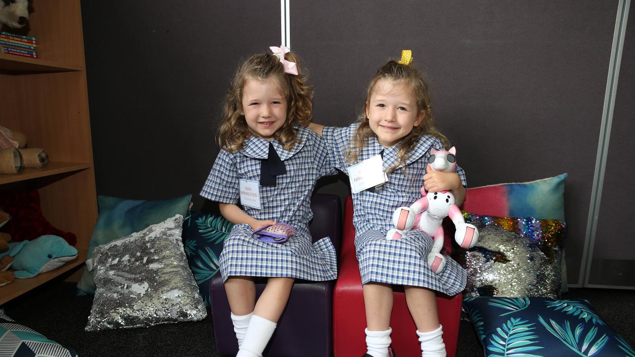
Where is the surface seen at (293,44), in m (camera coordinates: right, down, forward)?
(-0.11, -0.64, 2.01)

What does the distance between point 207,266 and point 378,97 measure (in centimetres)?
105

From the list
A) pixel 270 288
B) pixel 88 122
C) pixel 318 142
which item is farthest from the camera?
pixel 88 122

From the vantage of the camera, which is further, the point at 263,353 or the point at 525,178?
the point at 525,178

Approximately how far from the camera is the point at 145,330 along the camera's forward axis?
1756mm

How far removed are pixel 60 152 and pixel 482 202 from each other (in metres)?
2.12

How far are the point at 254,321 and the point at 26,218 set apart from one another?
1.42 m

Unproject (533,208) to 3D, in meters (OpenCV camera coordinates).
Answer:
(0.96, 0.13, 1.88)

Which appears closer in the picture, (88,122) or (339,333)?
(339,333)

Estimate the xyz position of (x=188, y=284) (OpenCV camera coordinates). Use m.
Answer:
(-0.54, 0.45, 1.77)

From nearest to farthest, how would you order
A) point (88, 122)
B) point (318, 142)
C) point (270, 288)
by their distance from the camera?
point (270, 288) → point (318, 142) → point (88, 122)

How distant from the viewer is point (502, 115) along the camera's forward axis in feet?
6.45

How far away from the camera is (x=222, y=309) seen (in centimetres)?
153

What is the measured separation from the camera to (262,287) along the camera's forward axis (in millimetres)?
1504

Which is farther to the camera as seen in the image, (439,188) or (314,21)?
(314,21)

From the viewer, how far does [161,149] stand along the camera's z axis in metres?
2.22

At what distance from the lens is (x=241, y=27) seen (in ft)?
6.66

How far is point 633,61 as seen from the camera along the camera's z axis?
186 cm

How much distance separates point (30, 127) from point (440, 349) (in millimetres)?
2235

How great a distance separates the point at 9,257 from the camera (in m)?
1.94

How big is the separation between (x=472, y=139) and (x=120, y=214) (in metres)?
1.73

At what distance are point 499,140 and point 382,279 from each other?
40.3 inches

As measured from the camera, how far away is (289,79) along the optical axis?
5.51 ft
